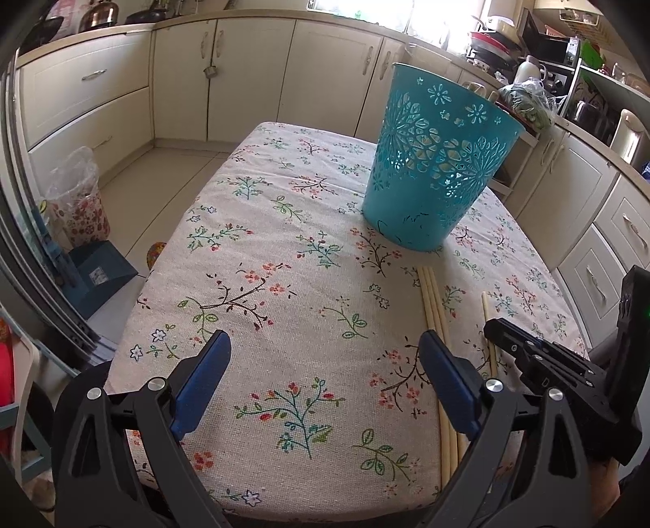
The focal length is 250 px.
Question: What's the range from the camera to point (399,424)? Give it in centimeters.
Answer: Maybe 11.8 centimeters.

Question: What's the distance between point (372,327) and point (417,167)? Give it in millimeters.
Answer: 128 millimeters or so.

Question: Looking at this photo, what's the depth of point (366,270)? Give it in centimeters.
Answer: That's 20.1 centimeters.

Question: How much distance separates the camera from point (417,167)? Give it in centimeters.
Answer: About 17.9 centimeters from the camera.

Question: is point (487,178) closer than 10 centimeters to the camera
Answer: No

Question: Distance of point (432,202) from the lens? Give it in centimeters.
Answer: Depth: 19.3 centimeters.

